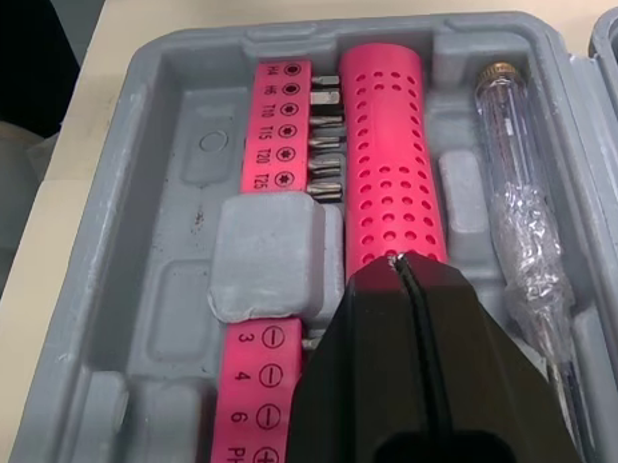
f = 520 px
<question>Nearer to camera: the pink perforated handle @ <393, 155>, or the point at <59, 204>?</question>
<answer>Should be the pink perforated handle @ <393, 155>.</answer>
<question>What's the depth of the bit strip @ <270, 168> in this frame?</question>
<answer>Depth: 13.0 cm.</answer>
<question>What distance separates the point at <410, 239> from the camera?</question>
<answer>Around 11.2 cm.</answer>
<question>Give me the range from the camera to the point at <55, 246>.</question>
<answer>The point at <55, 246> sits about 14.5 cm away.</answer>
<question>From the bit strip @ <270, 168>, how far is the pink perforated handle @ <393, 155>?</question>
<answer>~3.0 cm</answer>
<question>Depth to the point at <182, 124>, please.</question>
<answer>It's about 15.3 cm away.</answer>
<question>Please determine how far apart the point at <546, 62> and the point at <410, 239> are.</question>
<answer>Straight line: 6.4 cm.</answer>
